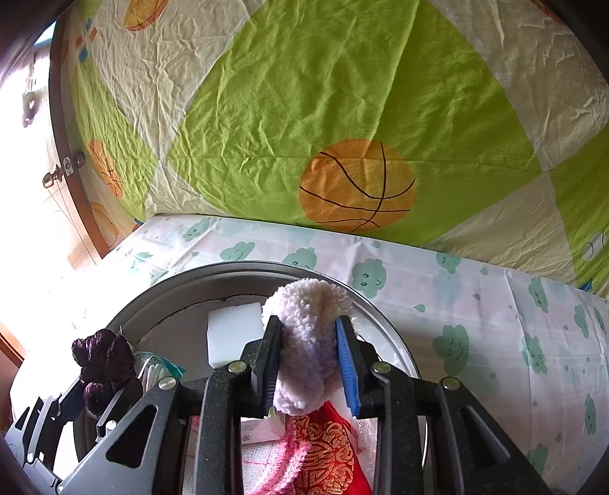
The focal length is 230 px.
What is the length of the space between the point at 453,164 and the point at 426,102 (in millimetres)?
76

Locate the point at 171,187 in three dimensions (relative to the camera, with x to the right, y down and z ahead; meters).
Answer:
(-0.243, -0.134, 0.354)

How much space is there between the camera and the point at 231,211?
0.364 m

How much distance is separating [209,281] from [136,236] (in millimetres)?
319

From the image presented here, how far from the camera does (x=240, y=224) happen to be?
0.377 meters

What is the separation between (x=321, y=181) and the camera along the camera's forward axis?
0.273 m

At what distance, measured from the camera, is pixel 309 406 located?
9.7 centimetres

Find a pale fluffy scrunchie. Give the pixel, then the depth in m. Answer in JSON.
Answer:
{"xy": [308, 343], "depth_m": 0.102}

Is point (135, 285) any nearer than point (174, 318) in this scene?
No

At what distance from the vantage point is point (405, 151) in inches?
8.48

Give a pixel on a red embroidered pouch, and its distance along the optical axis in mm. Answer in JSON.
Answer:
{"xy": [331, 456], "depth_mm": 106}

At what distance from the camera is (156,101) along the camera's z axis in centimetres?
23.6

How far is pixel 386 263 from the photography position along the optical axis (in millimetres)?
298

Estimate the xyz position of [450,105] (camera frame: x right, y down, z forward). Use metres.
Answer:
(0.143, -0.156, 0.161)

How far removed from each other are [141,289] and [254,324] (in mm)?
212

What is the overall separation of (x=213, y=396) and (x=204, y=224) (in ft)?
1.280

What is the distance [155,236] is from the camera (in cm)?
38.7

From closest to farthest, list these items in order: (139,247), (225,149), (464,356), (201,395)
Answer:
(201,395) → (464,356) → (225,149) → (139,247)

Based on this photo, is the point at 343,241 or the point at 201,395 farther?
the point at 343,241
